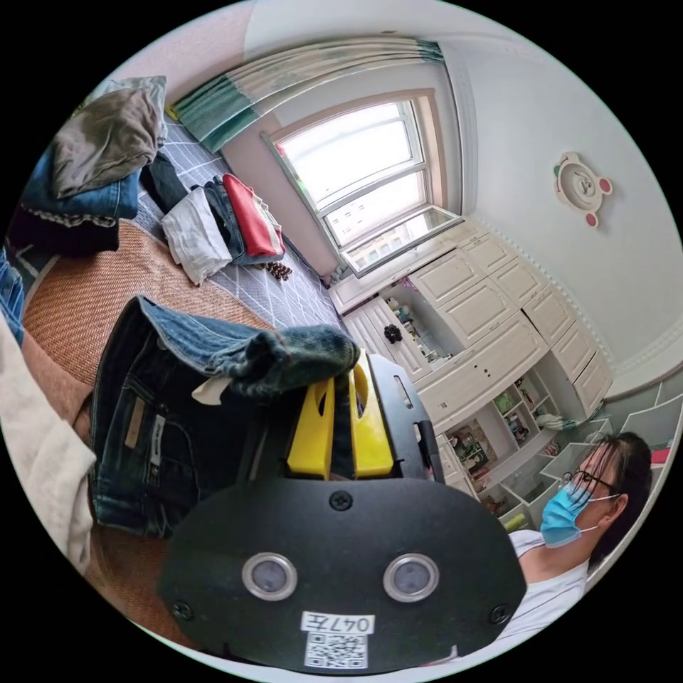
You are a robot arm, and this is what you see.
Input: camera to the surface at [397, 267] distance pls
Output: The surface at [397, 267] sits about 3.46 m away.
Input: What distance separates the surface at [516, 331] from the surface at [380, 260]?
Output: My estimate is 2.64 m.
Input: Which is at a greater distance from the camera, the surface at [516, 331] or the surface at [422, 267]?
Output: My answer is the surface at [422, 267].
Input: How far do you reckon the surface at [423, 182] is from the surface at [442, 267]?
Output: About 2.01 m.
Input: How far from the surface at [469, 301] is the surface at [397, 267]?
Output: ~1.41 m
